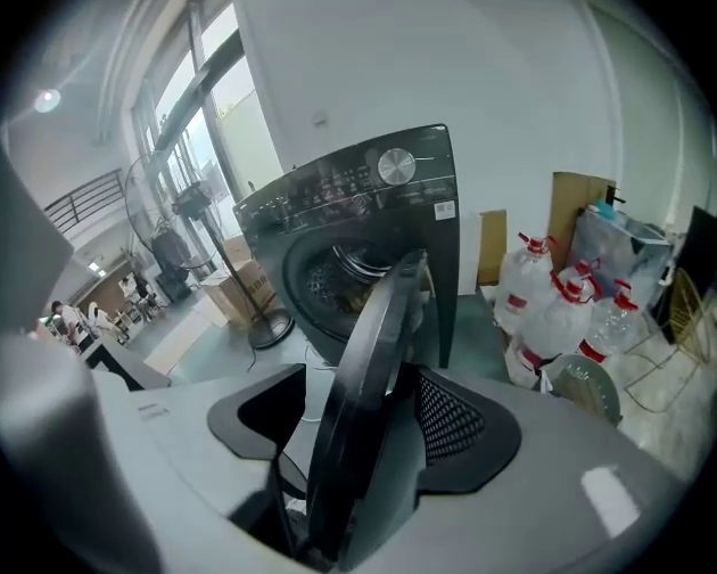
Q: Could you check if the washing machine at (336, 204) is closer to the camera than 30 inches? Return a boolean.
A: true
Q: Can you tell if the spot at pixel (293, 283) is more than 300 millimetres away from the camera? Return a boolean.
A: true
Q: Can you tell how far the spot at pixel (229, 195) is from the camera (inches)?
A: 59.9 inches
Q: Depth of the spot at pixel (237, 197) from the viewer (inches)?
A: 59.3 inches
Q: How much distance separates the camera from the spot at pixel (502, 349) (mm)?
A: 652 millimetres
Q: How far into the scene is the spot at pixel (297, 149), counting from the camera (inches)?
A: 34.2 inches
